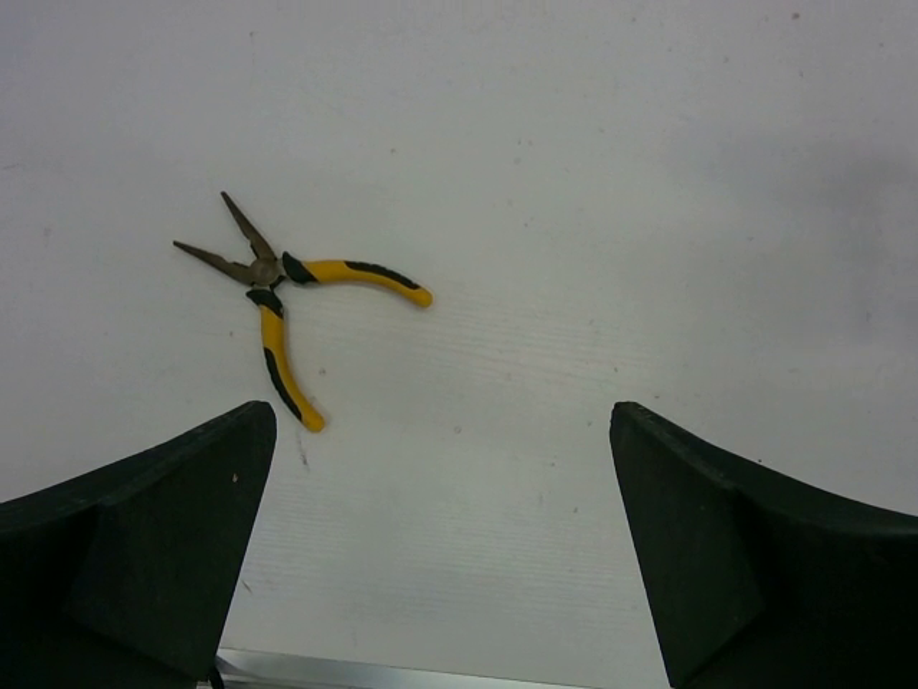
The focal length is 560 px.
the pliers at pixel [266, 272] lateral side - Left
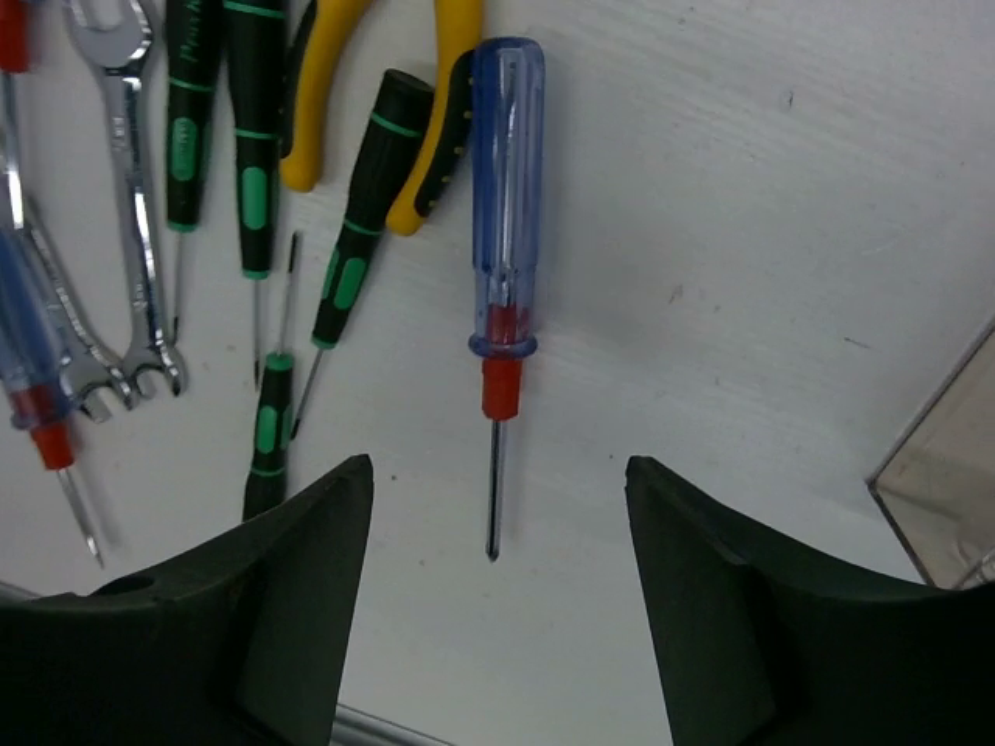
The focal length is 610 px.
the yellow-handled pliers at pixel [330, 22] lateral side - Left
